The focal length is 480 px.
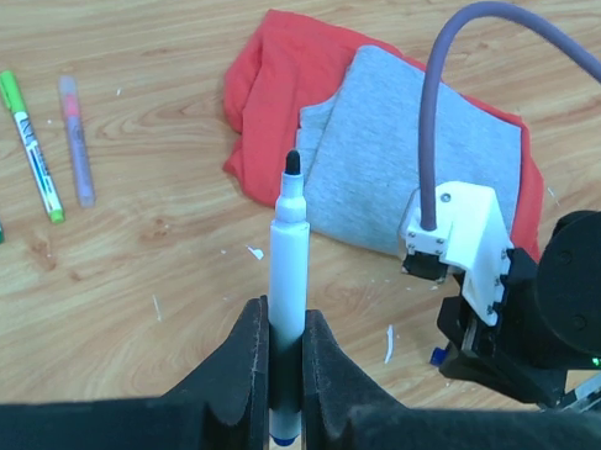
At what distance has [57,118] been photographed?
1.337 ft

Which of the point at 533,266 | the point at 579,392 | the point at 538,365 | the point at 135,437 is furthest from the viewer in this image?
the point at 579,392

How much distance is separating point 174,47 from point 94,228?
0.20m

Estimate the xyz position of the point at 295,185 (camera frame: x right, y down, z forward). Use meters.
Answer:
(-0.001, -0.008, 0.106)

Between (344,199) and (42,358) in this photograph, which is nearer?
(42,358)

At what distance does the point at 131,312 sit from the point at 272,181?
157 mm

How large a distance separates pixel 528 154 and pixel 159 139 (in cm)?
35.9

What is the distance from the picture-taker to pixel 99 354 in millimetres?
347

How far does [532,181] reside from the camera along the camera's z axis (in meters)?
0.48

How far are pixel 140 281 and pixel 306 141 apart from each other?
18.3cm

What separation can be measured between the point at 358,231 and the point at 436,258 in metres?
0.17

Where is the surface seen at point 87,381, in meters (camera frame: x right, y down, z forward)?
(-0.155, 0.113, 0.338)

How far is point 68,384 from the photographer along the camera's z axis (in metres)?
0.33

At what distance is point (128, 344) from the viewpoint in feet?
1.16

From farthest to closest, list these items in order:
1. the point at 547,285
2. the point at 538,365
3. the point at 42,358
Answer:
the point at 42,358 > the point at 538,365 > the point at 547,285

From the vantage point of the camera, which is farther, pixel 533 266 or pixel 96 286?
pixel 96 286

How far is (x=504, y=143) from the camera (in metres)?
0.48

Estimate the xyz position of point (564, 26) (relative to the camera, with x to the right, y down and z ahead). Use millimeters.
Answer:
(337, -253, 633)

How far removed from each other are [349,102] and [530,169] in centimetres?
19.3

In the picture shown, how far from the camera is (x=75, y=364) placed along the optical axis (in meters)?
0.34

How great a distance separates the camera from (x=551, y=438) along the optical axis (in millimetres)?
32

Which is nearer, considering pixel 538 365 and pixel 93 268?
pixel 538 365

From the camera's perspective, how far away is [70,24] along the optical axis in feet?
1.46
